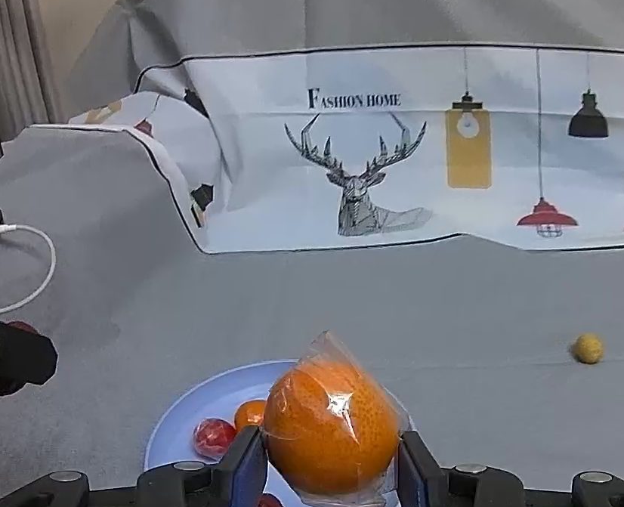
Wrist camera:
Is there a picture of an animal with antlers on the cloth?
Yes, a deer
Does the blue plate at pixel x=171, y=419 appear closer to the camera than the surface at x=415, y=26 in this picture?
yep
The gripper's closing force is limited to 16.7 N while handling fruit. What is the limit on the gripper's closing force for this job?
16.7 N
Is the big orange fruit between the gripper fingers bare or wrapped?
Wrapped in clear plastic
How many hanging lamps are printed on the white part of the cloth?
Three
